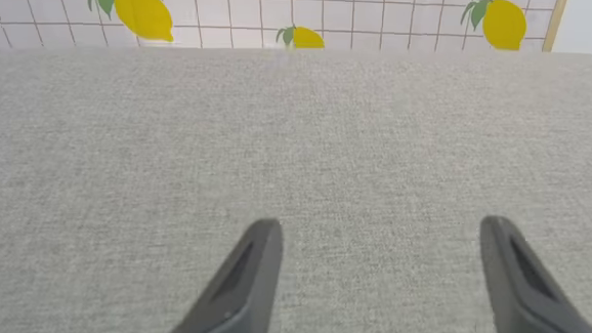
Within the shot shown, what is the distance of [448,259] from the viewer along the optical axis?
0.546 ft

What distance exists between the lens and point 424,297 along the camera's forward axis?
0.154 metres

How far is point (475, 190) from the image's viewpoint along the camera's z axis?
7.76 inches

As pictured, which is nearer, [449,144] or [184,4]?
[449,144]

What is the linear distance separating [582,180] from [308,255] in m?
0.125

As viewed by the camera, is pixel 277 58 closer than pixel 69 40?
Yes

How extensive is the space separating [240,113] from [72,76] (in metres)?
0.108

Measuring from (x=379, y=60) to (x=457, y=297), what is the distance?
0.196m

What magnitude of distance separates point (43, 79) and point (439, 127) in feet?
0.715

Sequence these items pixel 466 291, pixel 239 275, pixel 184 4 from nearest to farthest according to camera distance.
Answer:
pixel 239 275, pixel 466 291, pixel 184 4

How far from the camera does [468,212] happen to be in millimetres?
186

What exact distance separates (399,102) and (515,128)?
0.061 m

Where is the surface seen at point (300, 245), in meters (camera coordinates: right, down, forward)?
(0.002, 0.028, 0.175)

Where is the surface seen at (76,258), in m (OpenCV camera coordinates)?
(-0.073, 0.031, 0.175)

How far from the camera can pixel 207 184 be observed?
205mm

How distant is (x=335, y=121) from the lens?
245 mm

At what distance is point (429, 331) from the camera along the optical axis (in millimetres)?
144

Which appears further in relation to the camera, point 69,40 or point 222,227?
point 69,40

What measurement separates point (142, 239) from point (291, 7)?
68.9 centimetres

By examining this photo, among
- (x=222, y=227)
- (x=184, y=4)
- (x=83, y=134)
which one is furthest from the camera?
(x=184, y=4)

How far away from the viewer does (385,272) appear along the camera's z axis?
16.3 cm

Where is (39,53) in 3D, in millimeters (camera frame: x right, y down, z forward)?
(-156, -69, 329)

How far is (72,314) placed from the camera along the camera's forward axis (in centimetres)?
15.6
